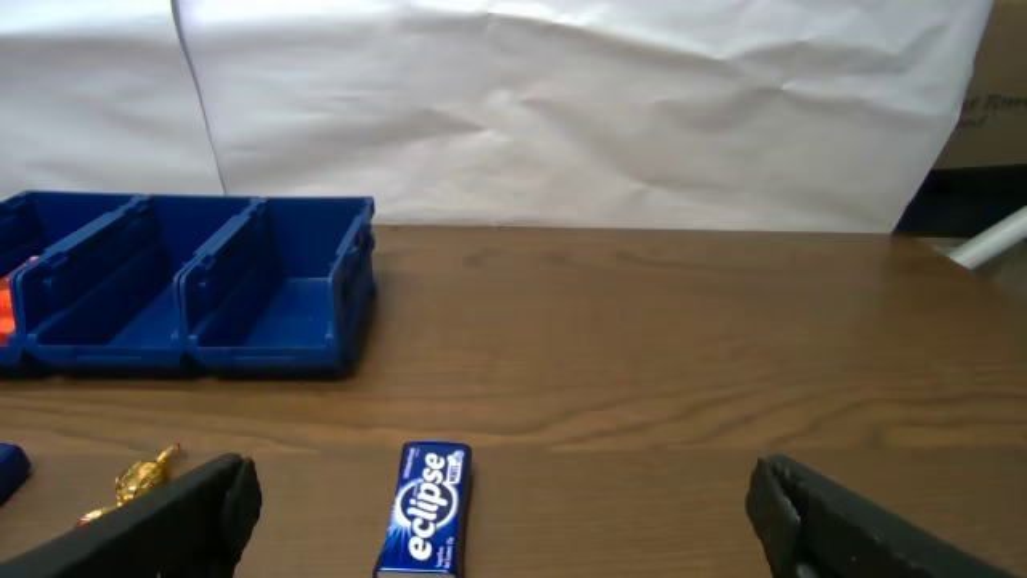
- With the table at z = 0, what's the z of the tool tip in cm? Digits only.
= 17.1
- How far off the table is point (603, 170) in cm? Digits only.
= 7.2
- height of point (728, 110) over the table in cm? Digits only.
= 14.1
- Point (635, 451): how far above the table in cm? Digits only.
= 0.0
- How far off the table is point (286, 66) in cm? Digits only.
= 17.2
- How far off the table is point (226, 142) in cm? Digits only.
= 9.4
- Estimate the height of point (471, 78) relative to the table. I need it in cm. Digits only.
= 16.5
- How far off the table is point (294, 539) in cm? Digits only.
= 0.0
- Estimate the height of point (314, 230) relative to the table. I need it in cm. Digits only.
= 5.2
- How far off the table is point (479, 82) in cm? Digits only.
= 16.2
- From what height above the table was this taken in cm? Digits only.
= 24.7
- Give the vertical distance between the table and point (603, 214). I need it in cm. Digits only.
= 1.8
